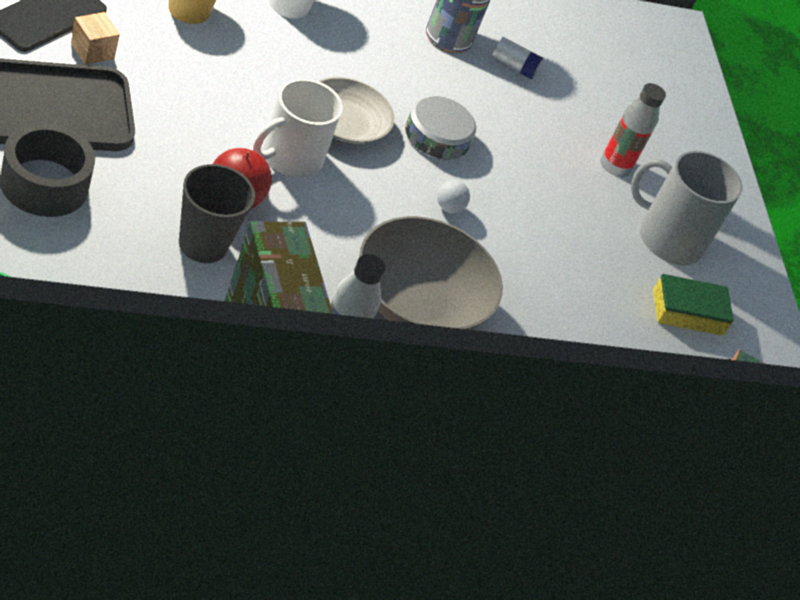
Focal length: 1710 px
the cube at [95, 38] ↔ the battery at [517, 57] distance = 0.56 meters.
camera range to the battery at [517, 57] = 2.24 meters.
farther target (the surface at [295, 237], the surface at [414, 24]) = The surface at [414, 24].
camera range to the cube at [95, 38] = 2.01 meters.
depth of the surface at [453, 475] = 1.35 meters.
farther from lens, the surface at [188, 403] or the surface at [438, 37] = The surface at [438, 37].
